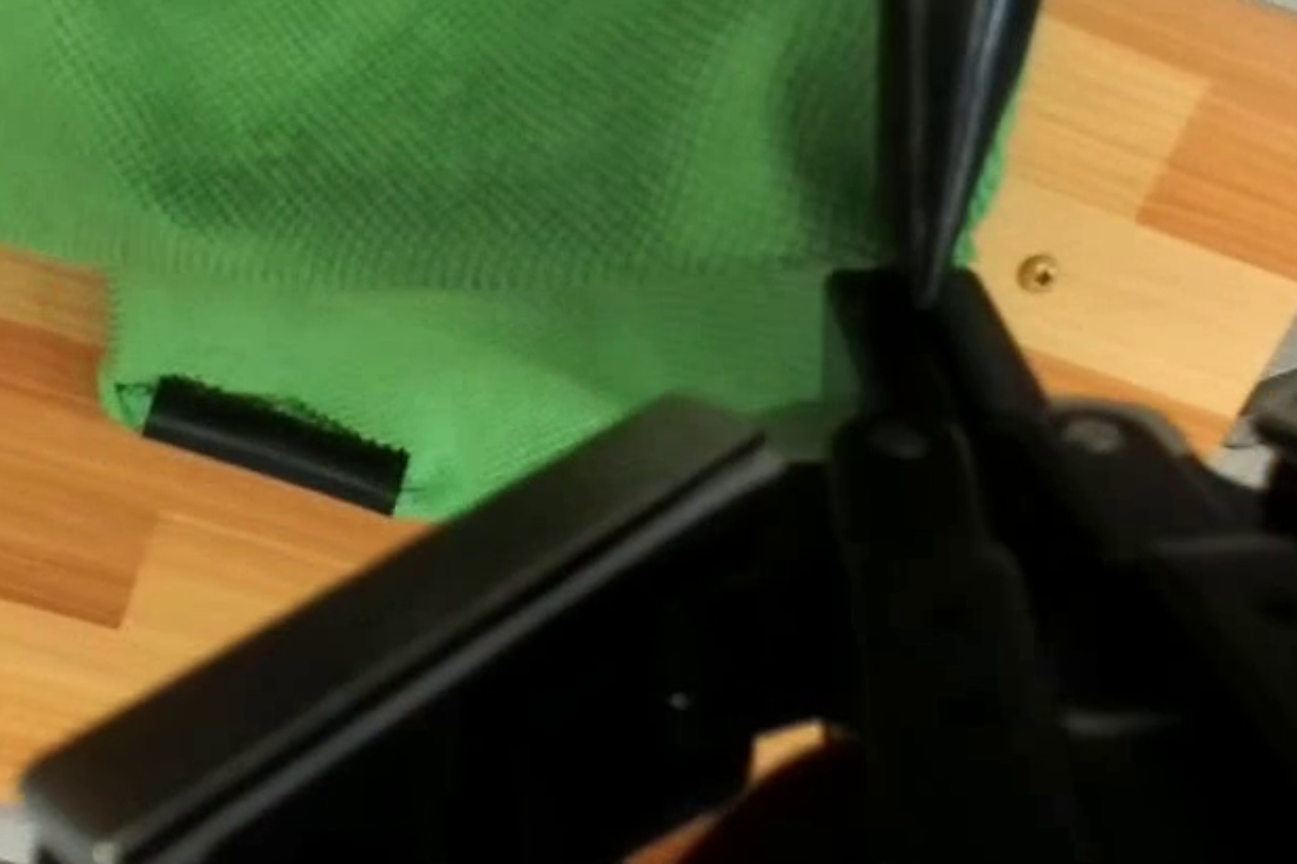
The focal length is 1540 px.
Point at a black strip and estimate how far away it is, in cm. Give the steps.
Location: (202, 419)
Edges: (152, 403), (400, 483)
Size in pixels = sqrt((400 - 152)^2 + (483 - 403)^2) = 261 px
Real size: about 4.8 cm
Distance = focal length * real size / size in pixels = 1540 * 4.8 / 261 = 28.3 cm
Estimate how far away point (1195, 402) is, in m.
0.312
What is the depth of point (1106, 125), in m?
0.288
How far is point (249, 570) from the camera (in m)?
0.310
